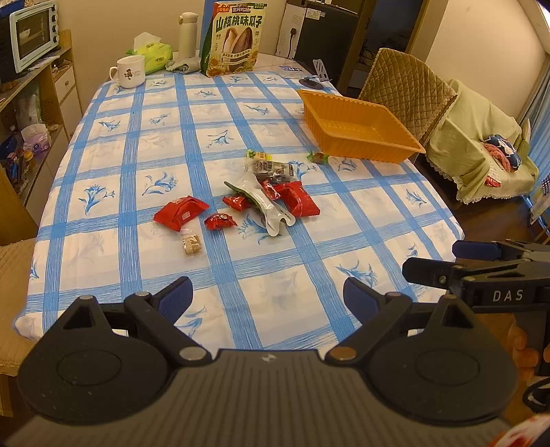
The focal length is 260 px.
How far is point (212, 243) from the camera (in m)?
0.33
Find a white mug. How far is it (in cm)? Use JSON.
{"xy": [130, 67], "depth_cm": 54.0}
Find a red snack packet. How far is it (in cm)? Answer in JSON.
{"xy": [298, 202], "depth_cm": 36.5}
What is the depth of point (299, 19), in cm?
98.1
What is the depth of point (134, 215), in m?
0.33
